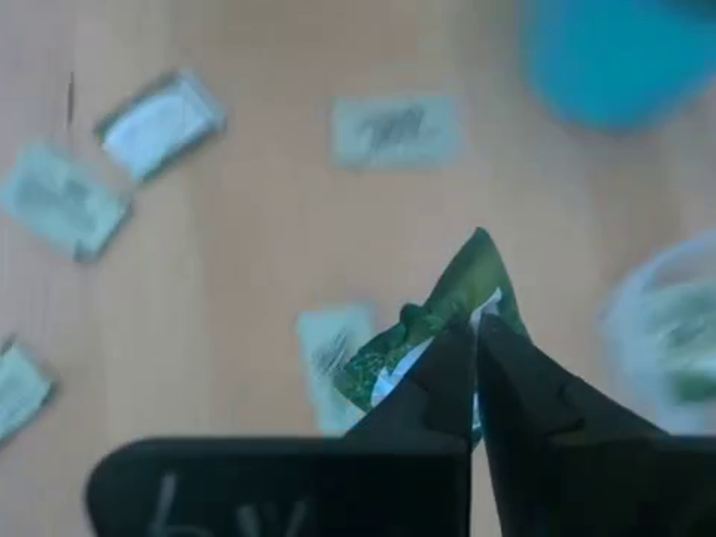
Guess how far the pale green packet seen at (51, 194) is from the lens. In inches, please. 8.5 inches.
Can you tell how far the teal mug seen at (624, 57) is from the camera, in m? It's roughly 0.191 metres from the lens.
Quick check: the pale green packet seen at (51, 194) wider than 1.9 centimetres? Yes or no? yes
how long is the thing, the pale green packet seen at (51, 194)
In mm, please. Roughly 55 millimetres.
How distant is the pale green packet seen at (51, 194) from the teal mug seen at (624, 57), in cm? It's about 25.3 centimetres.
